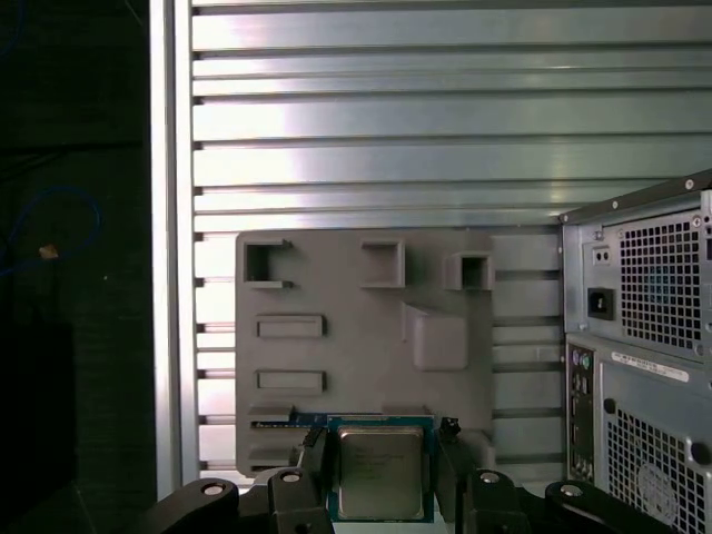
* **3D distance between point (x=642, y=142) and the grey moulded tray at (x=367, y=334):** 29.3 centimetres
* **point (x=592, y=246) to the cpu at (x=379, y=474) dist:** 28.9 centimetres
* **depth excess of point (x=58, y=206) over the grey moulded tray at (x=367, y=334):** 86.7 centimetres
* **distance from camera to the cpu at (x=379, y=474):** 15.2 centimetres
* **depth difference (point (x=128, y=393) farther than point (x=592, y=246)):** 87.7 centimetres
